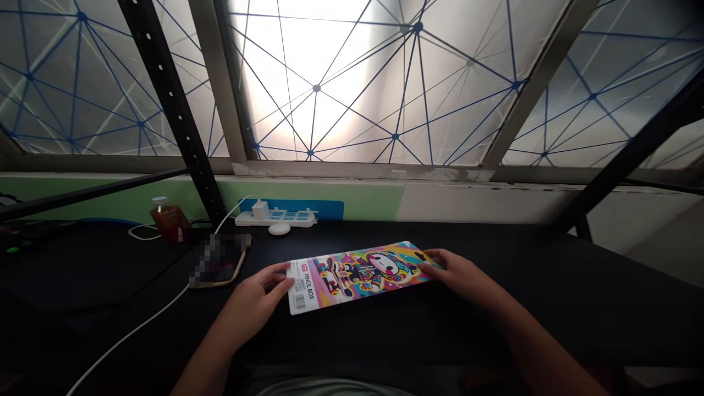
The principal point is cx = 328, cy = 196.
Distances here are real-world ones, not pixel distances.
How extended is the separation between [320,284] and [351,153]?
0.47 meters

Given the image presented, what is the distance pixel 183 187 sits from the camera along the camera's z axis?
22.70 inches

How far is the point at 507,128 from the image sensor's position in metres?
0.50

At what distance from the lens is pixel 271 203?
0.58 m

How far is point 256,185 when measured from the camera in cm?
52.5

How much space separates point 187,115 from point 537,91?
880mm

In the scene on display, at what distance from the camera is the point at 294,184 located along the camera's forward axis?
0.52 m

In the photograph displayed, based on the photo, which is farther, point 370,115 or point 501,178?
point 501,178

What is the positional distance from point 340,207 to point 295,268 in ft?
0.99

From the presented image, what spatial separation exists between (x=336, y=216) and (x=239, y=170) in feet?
1.25

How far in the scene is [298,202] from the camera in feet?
1.87

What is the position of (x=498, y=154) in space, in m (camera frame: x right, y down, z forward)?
(0.538, -0.175, 0.550)

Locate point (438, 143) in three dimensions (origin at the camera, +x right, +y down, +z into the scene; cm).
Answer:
(34.4, -22.0, 54.4)

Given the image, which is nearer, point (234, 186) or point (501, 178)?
point (234, 186)

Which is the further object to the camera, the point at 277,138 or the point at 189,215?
the point at 189,215

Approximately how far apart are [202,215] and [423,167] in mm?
768

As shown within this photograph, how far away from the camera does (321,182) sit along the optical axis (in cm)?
52.6

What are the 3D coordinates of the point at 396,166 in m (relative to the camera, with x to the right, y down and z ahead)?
(0.225, -0.131, 0.580)

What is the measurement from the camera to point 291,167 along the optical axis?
579mm

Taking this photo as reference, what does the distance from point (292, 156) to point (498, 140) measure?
635mm

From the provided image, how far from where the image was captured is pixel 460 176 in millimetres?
593
